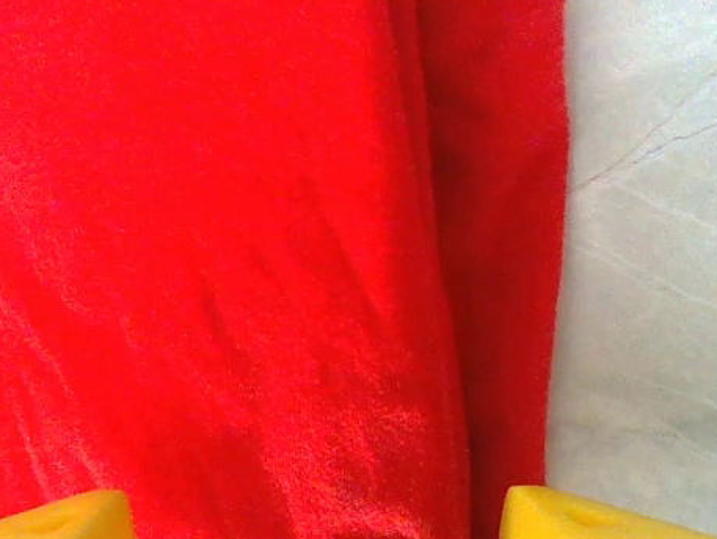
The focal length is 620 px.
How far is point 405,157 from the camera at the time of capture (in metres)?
0.103

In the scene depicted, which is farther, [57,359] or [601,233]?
[57,359]

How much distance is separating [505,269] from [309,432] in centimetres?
4.6

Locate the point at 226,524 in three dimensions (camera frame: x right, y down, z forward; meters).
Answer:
(-0.027, 0.053, 0.125)

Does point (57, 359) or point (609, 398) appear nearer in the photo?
point (609, 398)

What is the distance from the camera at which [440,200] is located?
4.28 inches

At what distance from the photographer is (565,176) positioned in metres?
0.104

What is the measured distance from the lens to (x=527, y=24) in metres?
0.103

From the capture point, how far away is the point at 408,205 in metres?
0.104

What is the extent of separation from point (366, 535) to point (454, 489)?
0.71 inches

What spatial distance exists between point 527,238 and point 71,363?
0.106 metres

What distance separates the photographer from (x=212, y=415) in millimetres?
124

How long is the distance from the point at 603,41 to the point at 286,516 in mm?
99

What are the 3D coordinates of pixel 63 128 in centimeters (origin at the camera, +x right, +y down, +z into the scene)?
(-6.4, -3.1, 13.0)

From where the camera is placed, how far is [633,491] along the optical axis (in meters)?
0.110

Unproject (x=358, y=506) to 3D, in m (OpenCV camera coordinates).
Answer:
(0.000, 0.042, 0.109)

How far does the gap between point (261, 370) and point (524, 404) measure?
0.049 metres

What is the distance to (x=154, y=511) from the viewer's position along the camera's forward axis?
13.1 centimetres

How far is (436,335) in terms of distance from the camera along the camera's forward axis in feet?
0.344

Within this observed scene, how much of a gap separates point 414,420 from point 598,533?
0.037m
